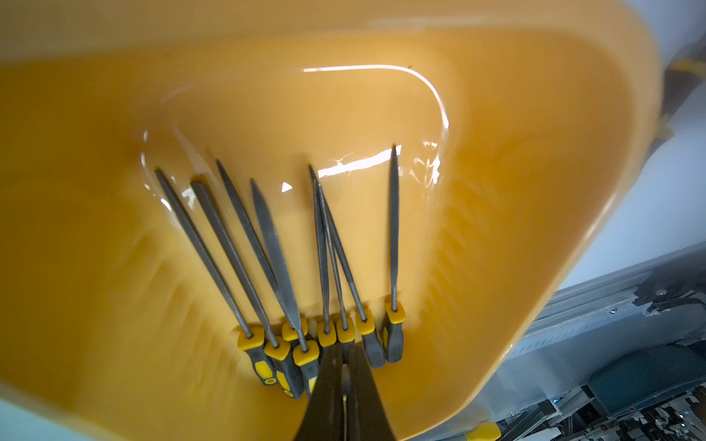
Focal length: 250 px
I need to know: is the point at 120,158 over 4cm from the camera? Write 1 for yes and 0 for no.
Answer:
1
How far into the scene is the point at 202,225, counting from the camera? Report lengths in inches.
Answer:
About 4.6in.
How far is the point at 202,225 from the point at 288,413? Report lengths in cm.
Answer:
About 15.4cm.
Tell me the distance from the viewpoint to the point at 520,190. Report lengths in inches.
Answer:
About 3.8in.
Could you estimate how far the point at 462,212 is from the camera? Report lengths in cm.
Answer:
About 13.0cm.
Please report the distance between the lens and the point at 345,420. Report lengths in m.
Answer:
About 0.069m.
